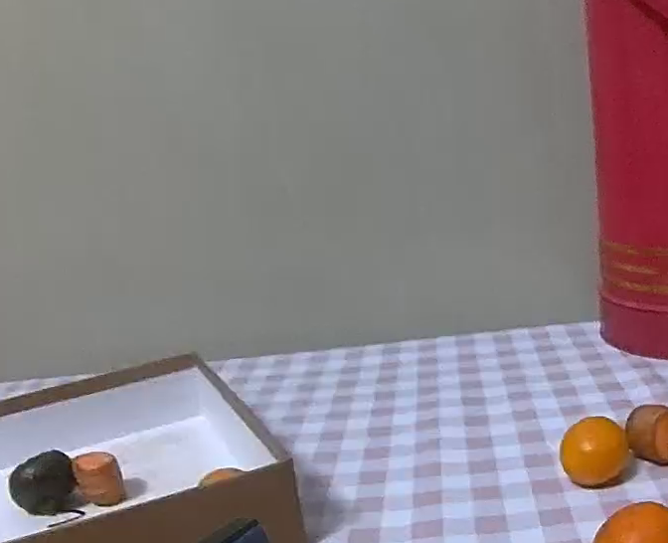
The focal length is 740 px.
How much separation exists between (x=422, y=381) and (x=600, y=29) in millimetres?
280

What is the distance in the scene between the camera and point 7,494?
0.419 m

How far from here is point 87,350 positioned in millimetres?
705

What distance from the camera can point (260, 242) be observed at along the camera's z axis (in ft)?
2.157

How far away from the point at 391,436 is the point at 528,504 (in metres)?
0.121

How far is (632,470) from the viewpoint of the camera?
33.9cm

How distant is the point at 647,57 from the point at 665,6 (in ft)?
0.140

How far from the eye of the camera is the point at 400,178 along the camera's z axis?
62.8cm

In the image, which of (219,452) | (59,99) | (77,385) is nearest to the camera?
(219,452)

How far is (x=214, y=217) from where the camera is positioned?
66.0 centimetres

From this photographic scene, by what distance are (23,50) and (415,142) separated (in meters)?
0.394

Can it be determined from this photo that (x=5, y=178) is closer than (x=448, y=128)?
No

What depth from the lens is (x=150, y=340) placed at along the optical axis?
69.2 centimetres

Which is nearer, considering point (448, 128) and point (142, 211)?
point (448, 128)

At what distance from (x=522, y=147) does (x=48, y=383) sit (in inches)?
18.39

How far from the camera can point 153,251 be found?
0.675 meters

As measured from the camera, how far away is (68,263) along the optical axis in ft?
2.267

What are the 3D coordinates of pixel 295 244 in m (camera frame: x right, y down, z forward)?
(-0.034, -0.024, 0.653)

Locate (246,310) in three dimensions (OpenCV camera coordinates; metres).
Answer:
(-0.080, 0.034, 0.672)

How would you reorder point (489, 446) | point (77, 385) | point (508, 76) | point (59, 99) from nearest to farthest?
point (489, 446) < point (77, 385) < point (508, 76) < point (59, 99)

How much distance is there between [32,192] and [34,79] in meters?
0.108

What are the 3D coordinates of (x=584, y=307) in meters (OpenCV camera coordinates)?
(0.218, 0.031, 0.624)

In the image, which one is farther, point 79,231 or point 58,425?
point 79,231
